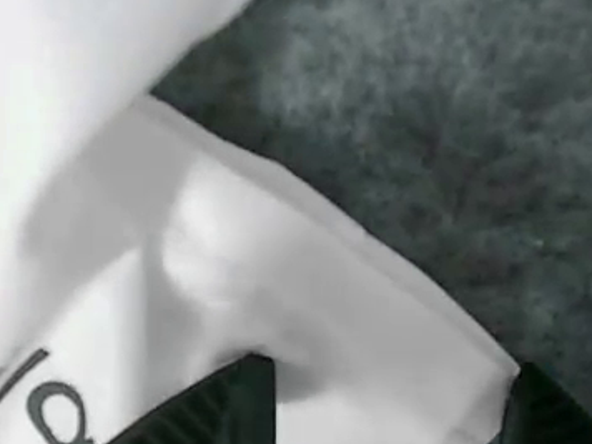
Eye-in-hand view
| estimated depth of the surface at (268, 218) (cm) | 11.4 |
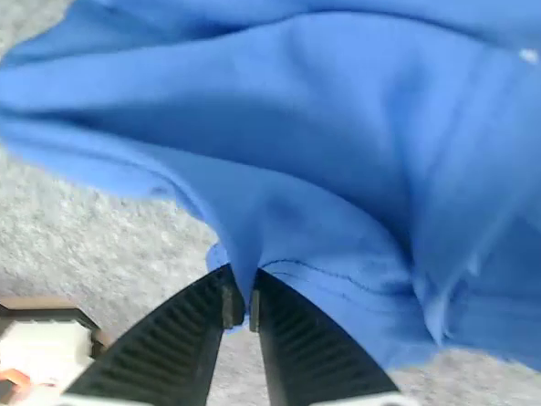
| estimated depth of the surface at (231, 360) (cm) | 23.3 |
